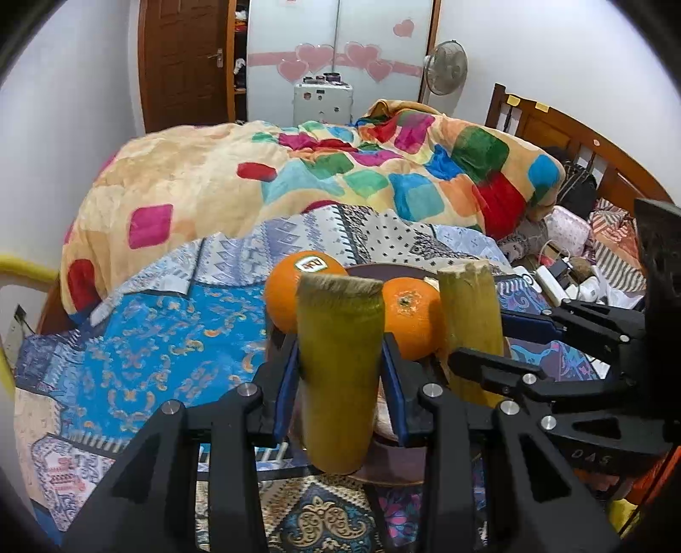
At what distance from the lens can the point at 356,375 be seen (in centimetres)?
9.4

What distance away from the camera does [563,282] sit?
50.0 centimetres

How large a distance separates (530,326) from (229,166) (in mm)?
544

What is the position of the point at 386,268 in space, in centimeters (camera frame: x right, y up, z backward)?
(4.4, 0.6, -25.1)

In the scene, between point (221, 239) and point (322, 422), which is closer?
point (322, 422)

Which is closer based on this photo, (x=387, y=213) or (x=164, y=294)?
(x=164, y=294)

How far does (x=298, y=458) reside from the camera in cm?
13.8

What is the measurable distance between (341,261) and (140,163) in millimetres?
494

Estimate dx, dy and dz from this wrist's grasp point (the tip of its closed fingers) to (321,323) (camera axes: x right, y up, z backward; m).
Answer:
(-0.007, 0.018, 0.041)

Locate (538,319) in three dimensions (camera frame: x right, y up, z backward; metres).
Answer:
(0.123, -0.028, -0.128)

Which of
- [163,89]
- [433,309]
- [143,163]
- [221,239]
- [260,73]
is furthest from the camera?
[163,89]

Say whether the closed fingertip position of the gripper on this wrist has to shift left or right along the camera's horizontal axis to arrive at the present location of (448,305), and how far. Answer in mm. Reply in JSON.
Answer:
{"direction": "right", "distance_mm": 60}

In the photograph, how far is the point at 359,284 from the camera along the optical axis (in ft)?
0.281

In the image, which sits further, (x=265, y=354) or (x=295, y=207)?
(x=295, y=207)

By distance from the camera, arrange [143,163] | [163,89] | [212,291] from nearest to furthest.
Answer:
[212,291] → [143,163] → [163,89]

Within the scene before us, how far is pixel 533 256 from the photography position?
62.9 cm

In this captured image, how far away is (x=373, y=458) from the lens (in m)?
0.130

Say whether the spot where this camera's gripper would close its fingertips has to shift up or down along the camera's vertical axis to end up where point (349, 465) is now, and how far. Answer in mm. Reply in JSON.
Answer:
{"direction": "down", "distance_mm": 66}

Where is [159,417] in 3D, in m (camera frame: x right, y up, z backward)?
(-0.055, -0.043, -0.056)

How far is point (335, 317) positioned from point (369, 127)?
3.333 ft

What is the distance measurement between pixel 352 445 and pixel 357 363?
2.00 inches

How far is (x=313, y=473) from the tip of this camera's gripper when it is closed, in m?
0.094

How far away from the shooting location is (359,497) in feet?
0.393

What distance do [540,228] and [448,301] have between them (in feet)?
2.384

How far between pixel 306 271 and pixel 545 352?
0.248 metres

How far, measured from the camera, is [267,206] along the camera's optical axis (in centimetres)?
37.4

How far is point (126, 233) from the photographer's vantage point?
1.114 ft
